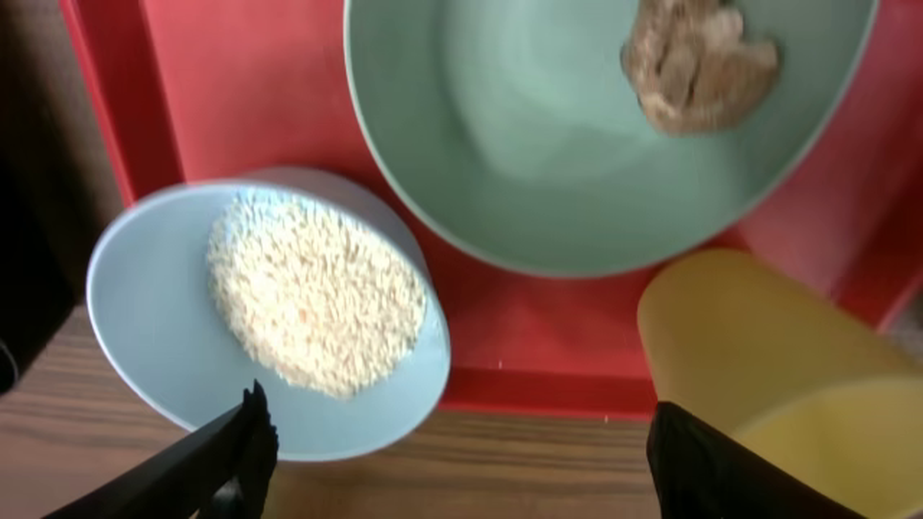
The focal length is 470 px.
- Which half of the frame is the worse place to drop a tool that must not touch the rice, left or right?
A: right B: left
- B
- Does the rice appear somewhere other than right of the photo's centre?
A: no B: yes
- B
